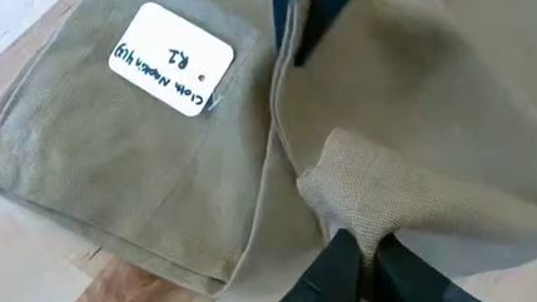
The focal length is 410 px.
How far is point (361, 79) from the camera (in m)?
0.18
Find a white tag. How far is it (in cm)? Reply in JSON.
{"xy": [169, 58], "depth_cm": 18.0}
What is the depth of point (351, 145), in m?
0.11
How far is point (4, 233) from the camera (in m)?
0.16
